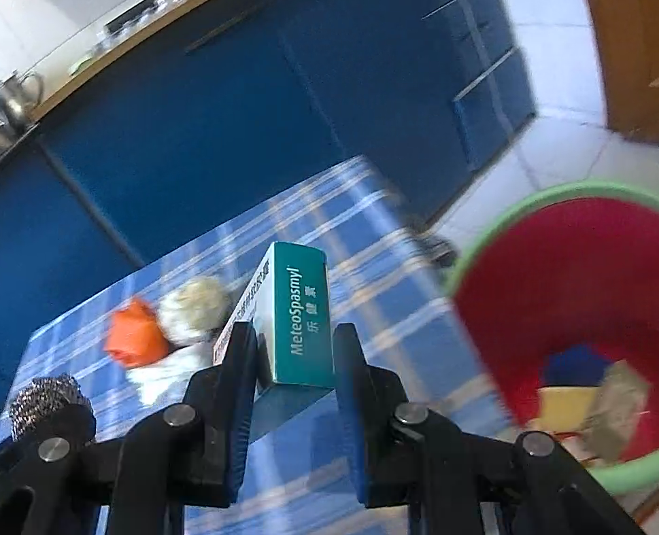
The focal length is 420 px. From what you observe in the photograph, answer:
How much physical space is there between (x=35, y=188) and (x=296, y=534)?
0.649 meters

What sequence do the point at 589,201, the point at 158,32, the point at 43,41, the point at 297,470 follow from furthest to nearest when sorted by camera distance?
the point at 43,41 > the point at 158,32 > the point at 589,201 > the point at 297,470

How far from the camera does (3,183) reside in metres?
0.519

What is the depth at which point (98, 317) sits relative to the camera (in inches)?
18.81

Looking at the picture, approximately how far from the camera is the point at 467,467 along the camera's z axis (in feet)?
0.220

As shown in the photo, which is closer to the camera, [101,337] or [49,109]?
[101,337]

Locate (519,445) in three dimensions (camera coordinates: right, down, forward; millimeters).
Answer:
(38, 36, 72)

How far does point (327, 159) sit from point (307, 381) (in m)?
0.805

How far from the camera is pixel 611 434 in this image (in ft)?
1.101

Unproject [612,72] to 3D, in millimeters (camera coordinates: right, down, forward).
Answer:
(802, -508, 867)

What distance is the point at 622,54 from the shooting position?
2.614 ft

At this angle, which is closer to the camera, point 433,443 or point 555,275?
point 433,443

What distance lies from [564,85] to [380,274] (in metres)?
1.203

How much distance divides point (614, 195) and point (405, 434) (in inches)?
12.37

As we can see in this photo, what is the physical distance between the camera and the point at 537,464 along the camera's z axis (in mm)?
66

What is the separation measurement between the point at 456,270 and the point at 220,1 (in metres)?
0.622

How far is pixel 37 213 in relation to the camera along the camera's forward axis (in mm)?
573

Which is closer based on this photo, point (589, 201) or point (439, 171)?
point (589, 201)

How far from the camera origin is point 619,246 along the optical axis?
307mm

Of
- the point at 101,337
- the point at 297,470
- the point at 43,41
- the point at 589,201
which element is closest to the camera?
the point at 297,470

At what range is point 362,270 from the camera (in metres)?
0.333

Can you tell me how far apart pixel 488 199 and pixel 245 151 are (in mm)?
723

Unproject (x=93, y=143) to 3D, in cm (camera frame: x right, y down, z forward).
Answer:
(-38.8, -20.0, 58.7)
